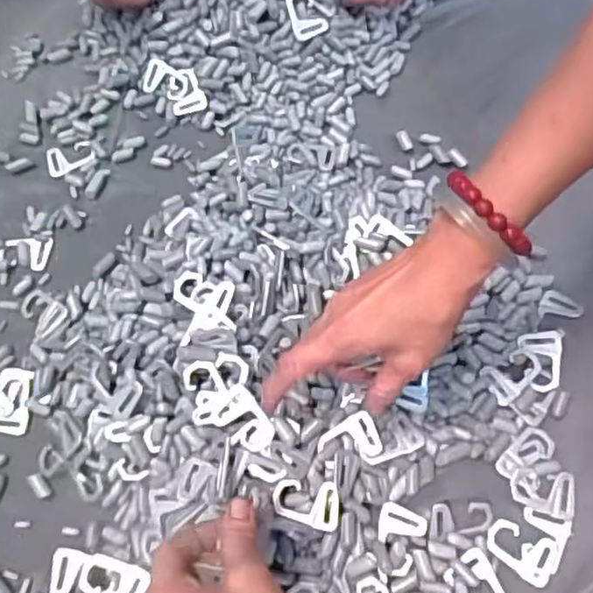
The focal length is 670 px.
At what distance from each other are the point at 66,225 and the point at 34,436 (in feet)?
0.563

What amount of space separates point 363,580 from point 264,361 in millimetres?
152

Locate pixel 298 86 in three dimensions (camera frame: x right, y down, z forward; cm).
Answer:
(0.1, -18.2, 57.5)

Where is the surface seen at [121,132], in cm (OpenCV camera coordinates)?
(-15.3, -14.3, 57.8)

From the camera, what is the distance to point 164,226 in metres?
0.531

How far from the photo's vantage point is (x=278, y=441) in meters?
0.434

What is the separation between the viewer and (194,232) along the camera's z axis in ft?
1.655

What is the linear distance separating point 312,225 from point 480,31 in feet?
0.775

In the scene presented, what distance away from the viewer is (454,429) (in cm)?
45.6

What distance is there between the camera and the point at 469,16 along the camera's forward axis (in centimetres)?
57.4

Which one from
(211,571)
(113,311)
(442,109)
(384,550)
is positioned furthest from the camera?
(442,109)

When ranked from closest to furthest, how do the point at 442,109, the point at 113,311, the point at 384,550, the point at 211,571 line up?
the point at 211,571 < the point at 384,550 < the point at 113,311 < the point at 442,109

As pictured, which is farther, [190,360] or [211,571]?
[190,360]

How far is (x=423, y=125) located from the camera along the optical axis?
1.854 ft

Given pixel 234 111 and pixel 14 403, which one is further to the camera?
pixel 234 111

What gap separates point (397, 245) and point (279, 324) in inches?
4.40

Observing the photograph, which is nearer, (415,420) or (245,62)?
(415,420)

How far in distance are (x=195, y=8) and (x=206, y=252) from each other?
0.789 ft

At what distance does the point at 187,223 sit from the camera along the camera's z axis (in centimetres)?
51.0

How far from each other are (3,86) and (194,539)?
1.481 ft

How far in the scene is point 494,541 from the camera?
1.444 ft

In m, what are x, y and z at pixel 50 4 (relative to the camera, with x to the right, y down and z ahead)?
(-0.236, -0.280, 0.629)

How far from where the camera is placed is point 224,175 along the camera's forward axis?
550 mm
